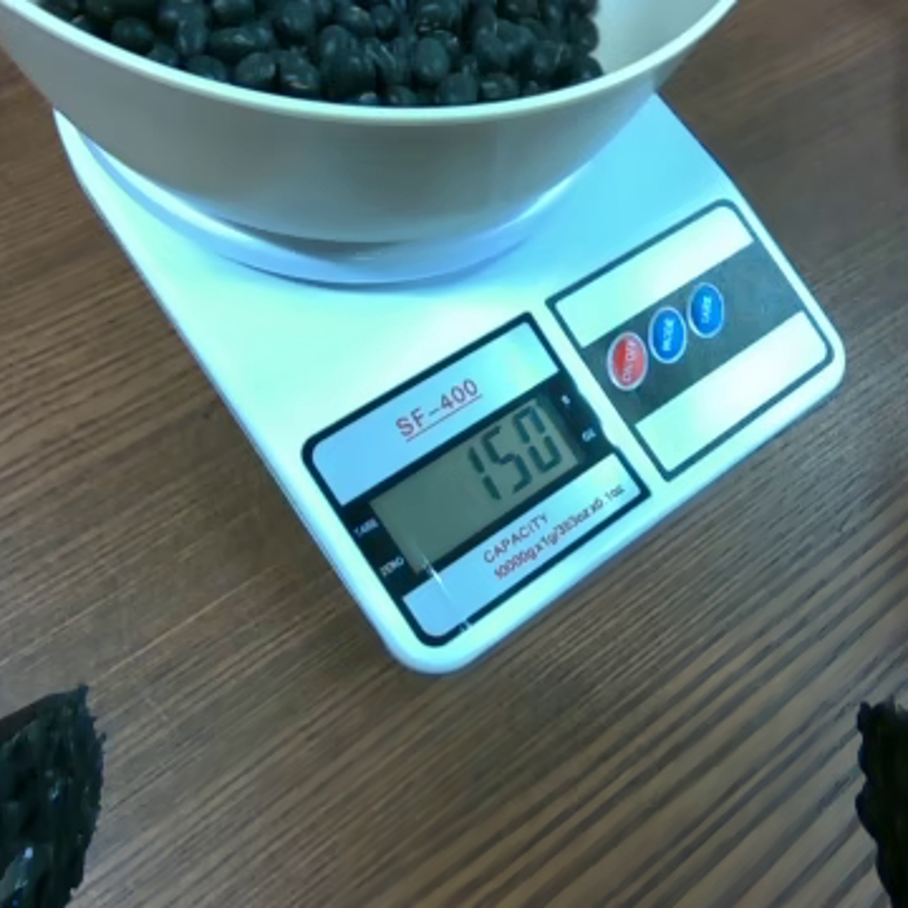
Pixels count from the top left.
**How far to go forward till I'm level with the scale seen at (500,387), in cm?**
Looks like 11.8 centimeters.

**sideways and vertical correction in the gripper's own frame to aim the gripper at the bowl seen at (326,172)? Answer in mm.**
It's 28 millimeters left and 55 millimeters up in the gripper's frame.

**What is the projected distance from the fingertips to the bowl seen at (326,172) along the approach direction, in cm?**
Looks like 7.3 centimeters.

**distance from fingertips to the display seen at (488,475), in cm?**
roughly 10.6 centimeters

